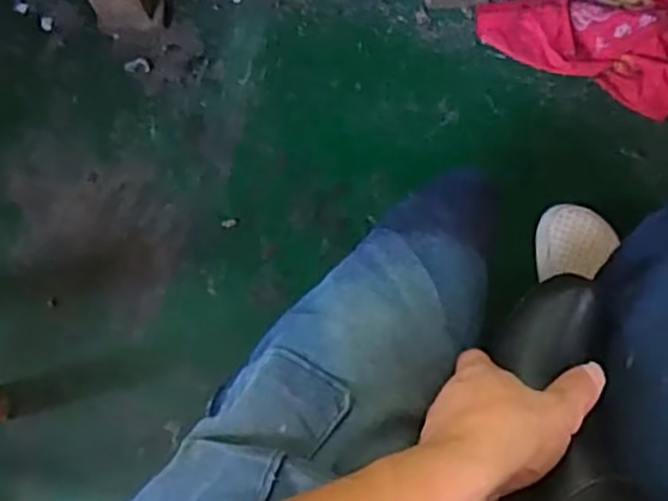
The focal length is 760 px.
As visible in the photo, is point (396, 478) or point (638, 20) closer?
point (396, 478)

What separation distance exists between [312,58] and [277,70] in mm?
54

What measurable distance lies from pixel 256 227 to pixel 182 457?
60.1cm

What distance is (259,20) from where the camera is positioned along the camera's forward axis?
1.123 metres

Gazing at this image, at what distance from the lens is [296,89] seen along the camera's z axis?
3.589 ft

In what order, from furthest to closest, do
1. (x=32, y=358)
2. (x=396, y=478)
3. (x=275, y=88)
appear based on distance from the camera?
(x=275, y=88)
(x=32, y=358)
(x=396, y=478)

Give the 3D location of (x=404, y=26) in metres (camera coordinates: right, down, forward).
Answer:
(0.106, -0.331, 1.119)

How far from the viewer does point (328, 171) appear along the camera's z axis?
1057 millimetres

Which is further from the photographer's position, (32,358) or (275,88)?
(275,88)

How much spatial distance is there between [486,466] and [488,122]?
74.1 centimetres

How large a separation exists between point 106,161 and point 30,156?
0.100 metres

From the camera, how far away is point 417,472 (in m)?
0.368

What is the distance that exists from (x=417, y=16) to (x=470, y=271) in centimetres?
67.9

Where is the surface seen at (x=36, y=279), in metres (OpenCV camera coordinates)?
(-0.381, 0.038, 1.017)

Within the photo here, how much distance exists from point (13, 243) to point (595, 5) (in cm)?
87.2

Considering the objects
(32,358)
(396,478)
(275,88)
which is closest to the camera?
(396,478)

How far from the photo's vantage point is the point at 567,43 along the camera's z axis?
1.073 meters

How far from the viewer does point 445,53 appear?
1.099 metres

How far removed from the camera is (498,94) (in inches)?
42.08

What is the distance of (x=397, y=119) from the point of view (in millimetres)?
1072

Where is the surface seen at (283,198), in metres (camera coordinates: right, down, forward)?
(-0.067, -0.071, 1.046)

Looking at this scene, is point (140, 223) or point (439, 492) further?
point (140, 223)

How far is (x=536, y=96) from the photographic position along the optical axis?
1.065 m
